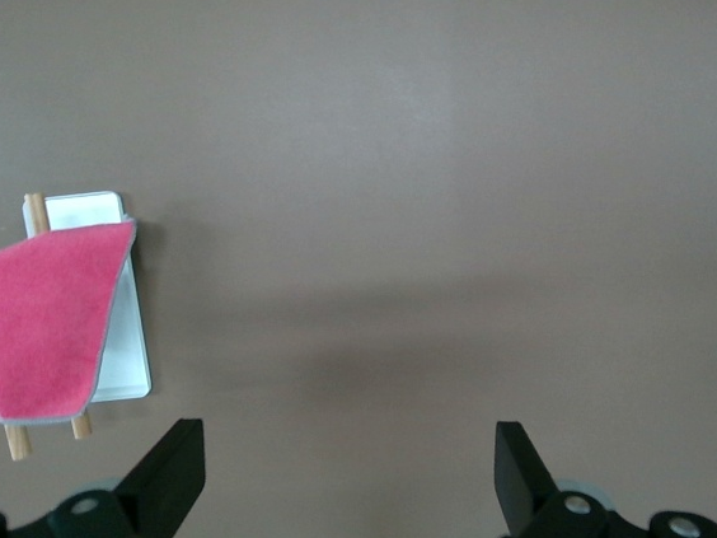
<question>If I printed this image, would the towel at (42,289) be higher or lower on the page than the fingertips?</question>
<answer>higher</answer>
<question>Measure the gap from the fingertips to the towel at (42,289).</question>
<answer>about 16.4 inches</answer>
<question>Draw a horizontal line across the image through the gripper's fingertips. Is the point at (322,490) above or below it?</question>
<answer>below</answer>
